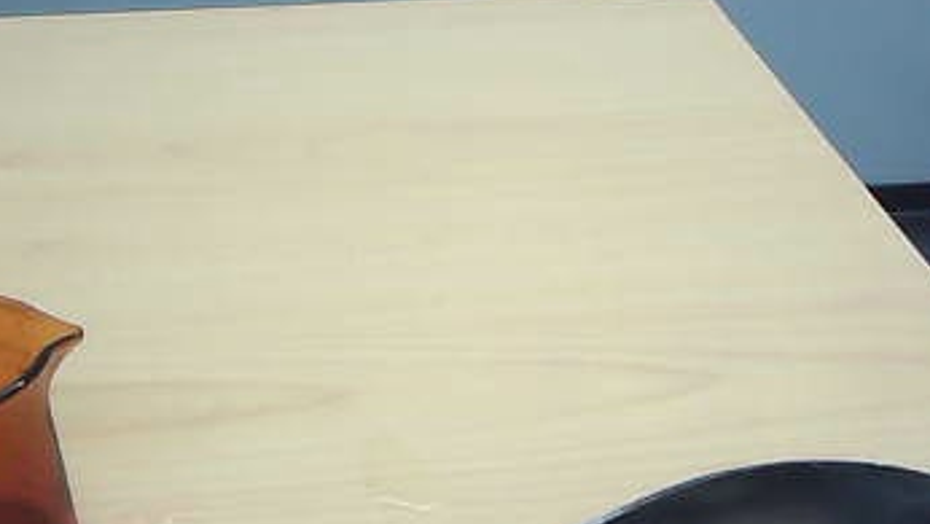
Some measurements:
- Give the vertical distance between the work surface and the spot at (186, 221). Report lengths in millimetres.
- 0 millimetres.
